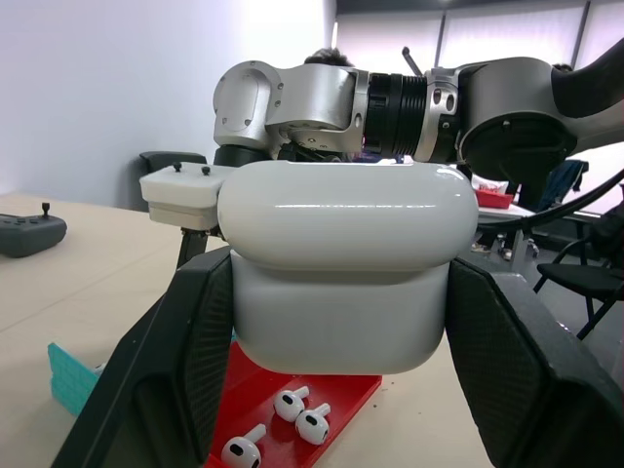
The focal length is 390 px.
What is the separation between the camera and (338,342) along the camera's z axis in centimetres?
8.7

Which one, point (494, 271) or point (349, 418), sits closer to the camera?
point (494, 271)

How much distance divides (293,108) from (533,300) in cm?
22.1

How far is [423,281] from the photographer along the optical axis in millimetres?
84

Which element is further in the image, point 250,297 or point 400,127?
point 400,127

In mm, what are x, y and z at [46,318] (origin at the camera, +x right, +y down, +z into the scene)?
(-281, 88, 404)

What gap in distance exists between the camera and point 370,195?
0.08m

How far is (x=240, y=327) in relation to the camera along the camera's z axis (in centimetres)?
9.0

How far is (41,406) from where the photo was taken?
0.940 feet

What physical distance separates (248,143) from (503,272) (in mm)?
225

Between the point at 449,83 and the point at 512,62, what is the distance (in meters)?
0.04

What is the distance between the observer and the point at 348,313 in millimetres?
86

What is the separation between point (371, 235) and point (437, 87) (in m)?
0.22

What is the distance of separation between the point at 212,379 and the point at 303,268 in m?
0.03

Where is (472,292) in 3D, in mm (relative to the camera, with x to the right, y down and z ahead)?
(33, 12, 79)

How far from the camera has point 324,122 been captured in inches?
9.98

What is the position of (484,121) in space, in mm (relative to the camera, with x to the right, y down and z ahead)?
(109, -73, 243)

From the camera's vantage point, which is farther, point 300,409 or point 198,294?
point 300,409

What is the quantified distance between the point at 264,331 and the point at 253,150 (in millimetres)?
214

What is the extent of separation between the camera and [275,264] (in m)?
0.08

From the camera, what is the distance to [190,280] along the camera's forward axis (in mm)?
76
